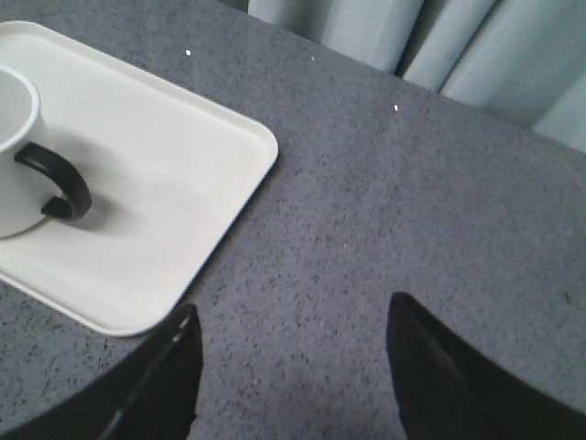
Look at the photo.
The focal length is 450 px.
claw tip to the handle at column 35, row 156 distance: 9.0 inches
lateral correction for the mug at column 29, row 199: left
the mug at column 29, row 199 depth: 11.9 inches
